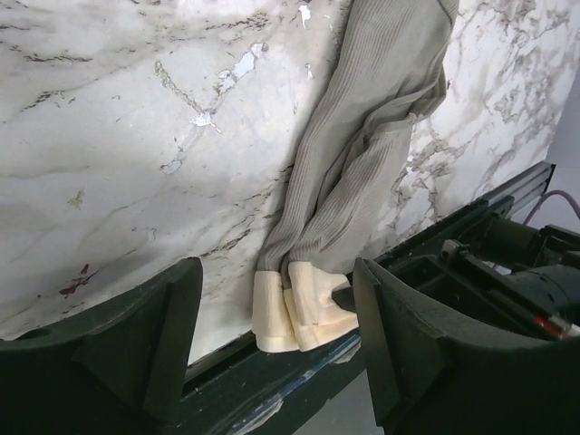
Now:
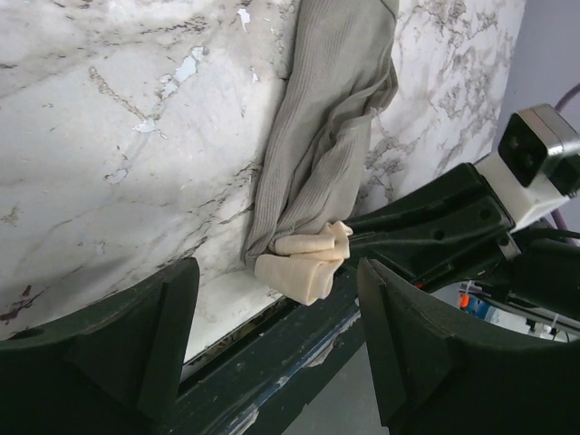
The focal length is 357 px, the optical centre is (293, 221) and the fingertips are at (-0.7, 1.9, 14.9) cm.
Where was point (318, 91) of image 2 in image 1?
[361, 91]
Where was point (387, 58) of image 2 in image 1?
[437, 66]
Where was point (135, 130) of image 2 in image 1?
[192, 123]
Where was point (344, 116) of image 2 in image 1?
[382, 120]
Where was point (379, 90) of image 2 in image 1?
[424, 97]
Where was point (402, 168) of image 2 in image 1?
[449, 171]
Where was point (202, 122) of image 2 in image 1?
[255, 118]
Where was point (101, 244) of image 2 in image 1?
[152, 230]
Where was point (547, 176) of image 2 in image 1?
out of view
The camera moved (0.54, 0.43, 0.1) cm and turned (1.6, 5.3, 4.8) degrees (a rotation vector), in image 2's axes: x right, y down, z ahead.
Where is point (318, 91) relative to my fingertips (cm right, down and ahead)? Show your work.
Same point in image 1: (361, 91)
Lens distortion: small
Without the rotation = (361, 91) rotated by (-1.6, -5.3, -4.8) degrees = (316, 100)
Shift in y = 100 - 91 = 9 px, too small to triangulate
Depth by eye ≈ 21.0 cm
Right of the camera = (x - centre x) * depth / focal length = (318 - 293) * 21.0 / 357 = 1.5 cm
Down from the camera = (y - centre y) * depth / focal length = (91 - 221) * 21.0 / 357 = -7.6 cm
From the fingertips = (right, down, depth) - fingertips = (1.5, -7.6, 21.0) - (-0.7, 1.9, 14.9) = (2.2, -9.5, 6.1) cm
Would the fingertips close on that exact spot? no
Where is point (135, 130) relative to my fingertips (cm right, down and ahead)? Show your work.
Same point in image 1: (192, 123)
Lens distortion: small, but the point shifts too little to triangulate reliably
Depth by eye ≈ 14.2 cm
Right of the camera = (x - centre x) * depth / focal length = (135 - 293) * 14.2 / 357 = -6.3 cm
Down from the camera = (y - centre y) * depth / focal length = (130 - 221) * 14.2 / 357 = -3.6 cm
From the fingertips = (right, down, depth) - fingertips = (-6.3, -3.6, 14.2) - (-0.7, 1.9, 14.9) = (-5.6, -5.5, -0.7) cm
Would the fingertips close on that exact spot? no
